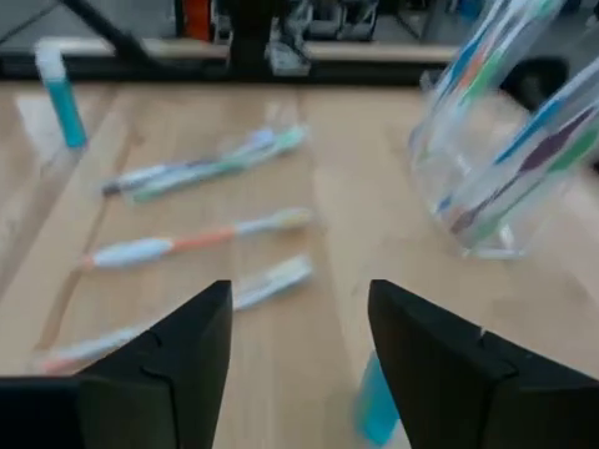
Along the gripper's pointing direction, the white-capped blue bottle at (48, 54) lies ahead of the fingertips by 13 inches.
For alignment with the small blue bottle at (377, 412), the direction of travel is right.
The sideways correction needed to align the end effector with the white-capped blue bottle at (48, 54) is 8 inches left.
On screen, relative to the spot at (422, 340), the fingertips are higher.
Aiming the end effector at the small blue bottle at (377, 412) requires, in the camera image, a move down.
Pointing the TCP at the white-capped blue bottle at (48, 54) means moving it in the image up.
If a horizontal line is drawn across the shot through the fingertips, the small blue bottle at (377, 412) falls below it.
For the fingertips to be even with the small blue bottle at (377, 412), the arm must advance 2 inches.
